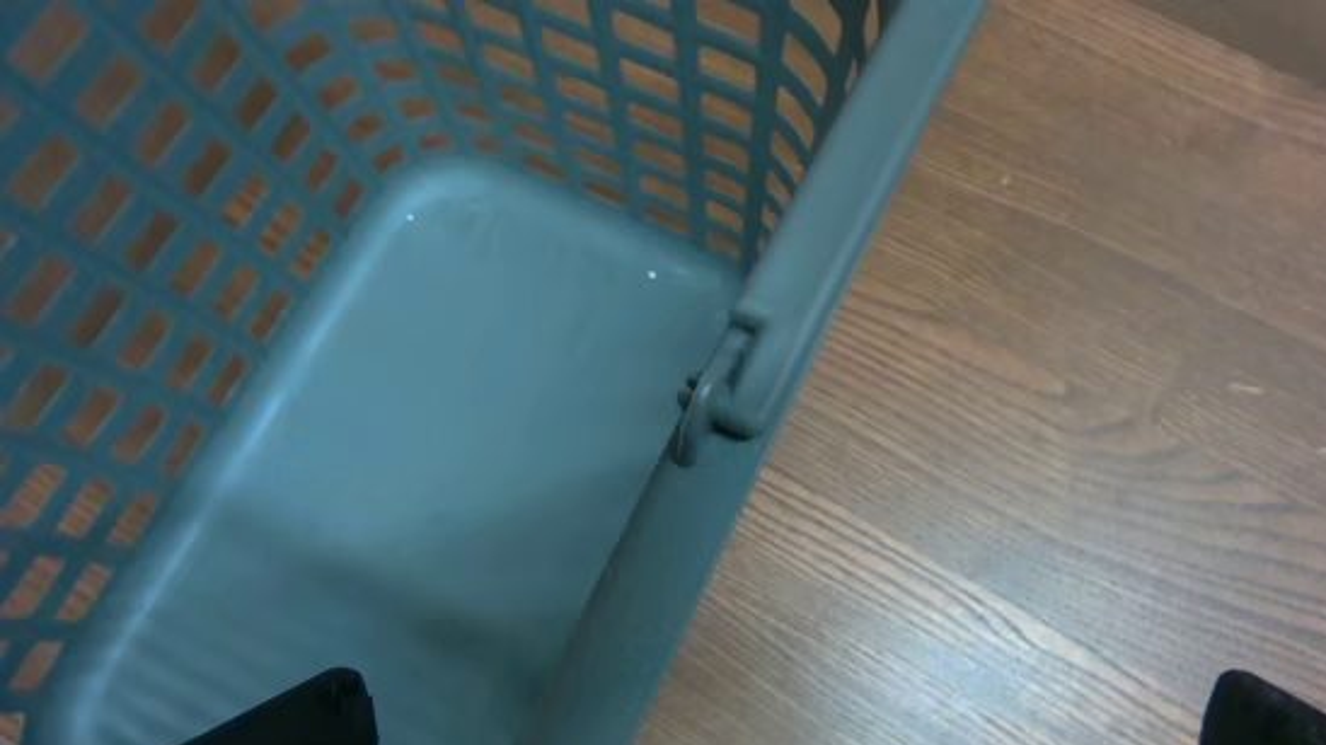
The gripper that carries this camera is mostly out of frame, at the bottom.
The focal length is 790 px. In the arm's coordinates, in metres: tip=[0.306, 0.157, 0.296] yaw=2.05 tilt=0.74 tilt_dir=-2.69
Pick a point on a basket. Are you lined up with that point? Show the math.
Basket: pixel (400, 226)
Spot straight below the gripper: (759, 677)
Error right in the image ~ -0.198 m
Error up in the image ~ 0.229 m
Image right, in the arm's axes = (cos(yaw), sin(yaw)) = (cos(2.05), sin(2.05)) = (-0.461, 0.887)
Image up, in the arm's axes = (-sin(yaw), cos(yaw)) = (-0.887, -0.461)
Move = error right * image right + error up * image up = -0.198 * (-0.461, 0.887) + 0.229 * (-0.887, -0.461) = (-0.112, -0.281) m
New position = tip + move = (0.306, 0.157) + (-0.112, -0.281) = (0.194, -0.124) m
Length of the move = sqrt((-0.112)**2 + (-0.281)**2) = 0.302 m
Lined up (within 0.02 m)? 0.302 >= 0.02, so no
